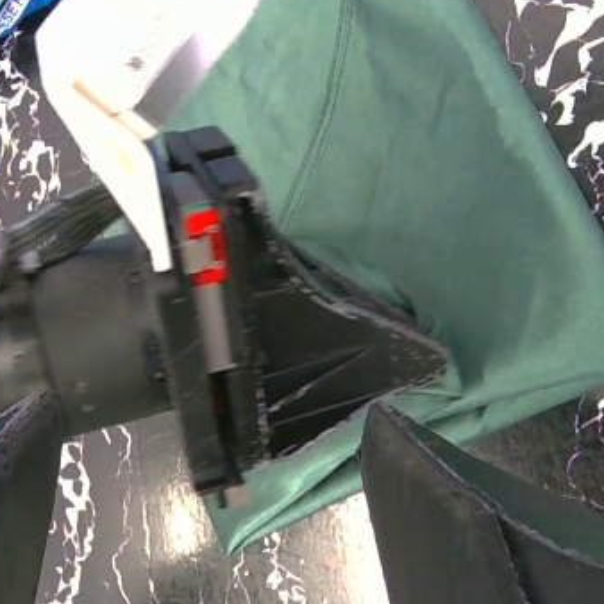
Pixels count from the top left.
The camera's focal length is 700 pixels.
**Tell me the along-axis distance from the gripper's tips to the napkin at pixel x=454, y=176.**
16.1 centimeters

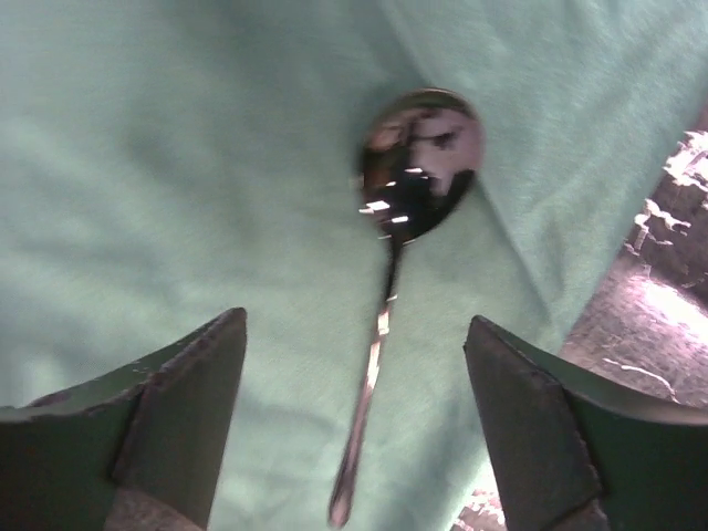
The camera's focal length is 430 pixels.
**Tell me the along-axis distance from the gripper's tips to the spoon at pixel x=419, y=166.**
3.1 centimeters

